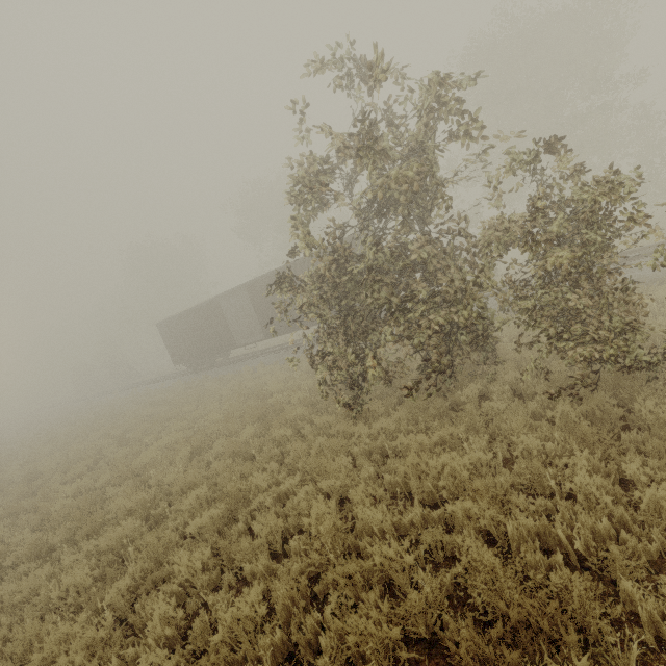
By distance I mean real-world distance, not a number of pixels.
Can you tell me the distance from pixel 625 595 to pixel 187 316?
25107 mm

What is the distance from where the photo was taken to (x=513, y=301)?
20.9 ft

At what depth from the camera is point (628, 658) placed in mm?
2744

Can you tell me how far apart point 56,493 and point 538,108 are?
31.4 metres

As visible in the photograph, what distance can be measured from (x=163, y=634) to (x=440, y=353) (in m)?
5.82

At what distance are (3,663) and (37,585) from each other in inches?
60.2

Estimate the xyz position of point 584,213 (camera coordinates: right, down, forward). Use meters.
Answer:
(3.70, -1.75, 4.90)

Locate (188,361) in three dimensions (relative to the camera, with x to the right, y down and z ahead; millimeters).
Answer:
(-11118, 2208, 25688)

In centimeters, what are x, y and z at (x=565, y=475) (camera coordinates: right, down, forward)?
(322, 196, 461)

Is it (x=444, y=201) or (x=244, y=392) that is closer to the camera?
(x=444, y=201)

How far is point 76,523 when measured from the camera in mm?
7637

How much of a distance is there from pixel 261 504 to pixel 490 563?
4224 millimetres

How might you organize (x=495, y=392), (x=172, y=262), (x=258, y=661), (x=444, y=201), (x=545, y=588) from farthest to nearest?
(x=172, y=262) → (x=495, y=392) → (x=444, y=201) → (x=258, y=661) → (x=545, y=588)

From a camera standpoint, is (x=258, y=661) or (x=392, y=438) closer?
(x=258, y=661)

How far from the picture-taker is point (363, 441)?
709cm

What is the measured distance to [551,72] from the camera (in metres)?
21.1

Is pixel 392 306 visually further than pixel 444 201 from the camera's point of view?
Yes

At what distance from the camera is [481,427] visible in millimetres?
6316

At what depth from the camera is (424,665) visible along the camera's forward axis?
10.5ft

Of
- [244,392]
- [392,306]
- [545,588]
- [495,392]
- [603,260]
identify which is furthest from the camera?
[244,392]

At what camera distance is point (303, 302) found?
26.7 ft
